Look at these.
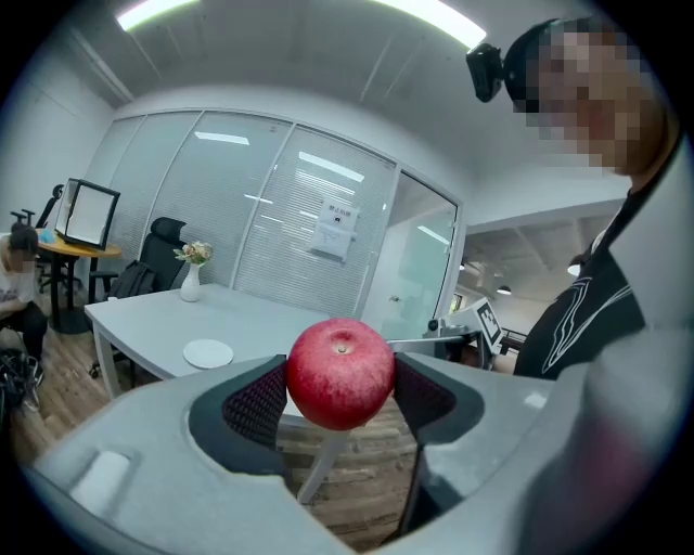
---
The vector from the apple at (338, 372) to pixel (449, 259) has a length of 2.11 m.
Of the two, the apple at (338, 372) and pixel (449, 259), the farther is pixel (449, 259).
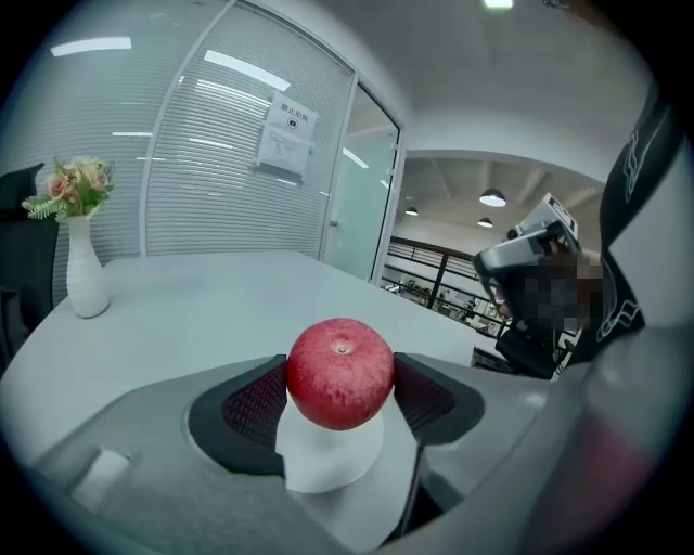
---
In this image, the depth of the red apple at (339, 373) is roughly 0.07 m.
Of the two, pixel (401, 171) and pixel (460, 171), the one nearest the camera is pixel (401, 171).
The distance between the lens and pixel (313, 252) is 1.24 m.
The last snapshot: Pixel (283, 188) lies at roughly 0.90 m from the camera.
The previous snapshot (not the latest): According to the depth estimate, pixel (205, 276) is 1.13 m from the camera.
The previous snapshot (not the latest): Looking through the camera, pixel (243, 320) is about 0.73 m away.
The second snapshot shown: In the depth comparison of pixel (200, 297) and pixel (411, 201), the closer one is pixel (200, 297).
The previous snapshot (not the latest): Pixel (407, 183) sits 1.62 m from the camera.
